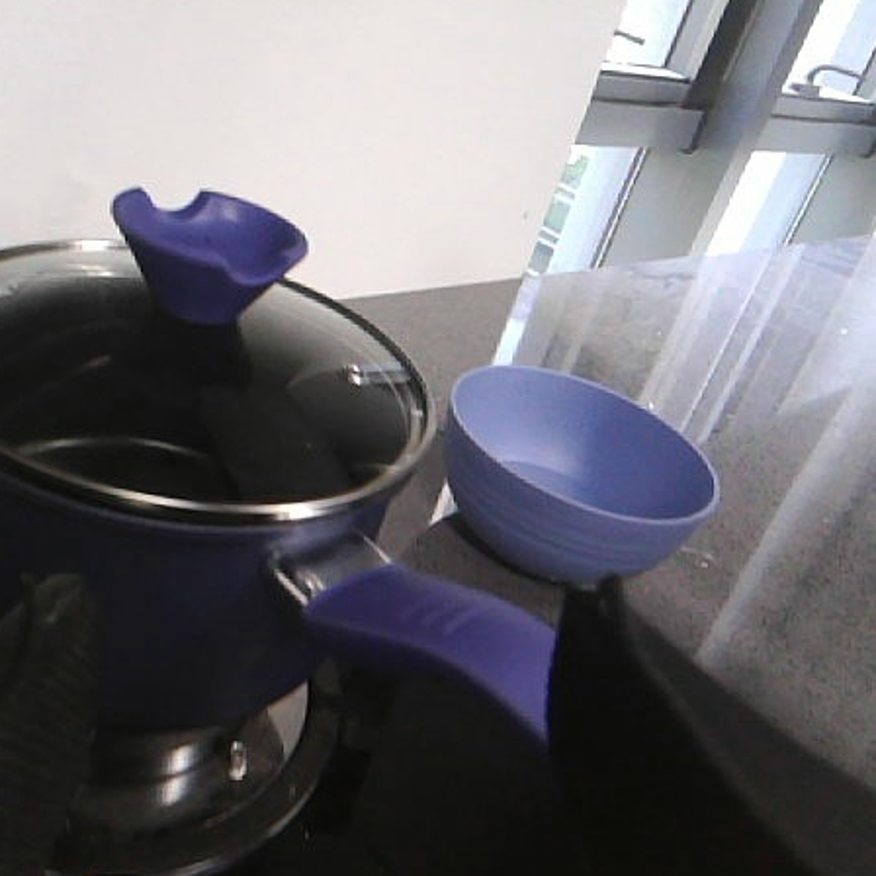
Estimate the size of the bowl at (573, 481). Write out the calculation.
Real size: about 12.6 cm
Edges: (448, 420), (686, 539)
Size in pixels = sqrt((686 - 448)^2 + (539 - 420)^2) = 266 px
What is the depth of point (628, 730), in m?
0.092
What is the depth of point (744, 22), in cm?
158.4
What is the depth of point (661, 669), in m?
0.092
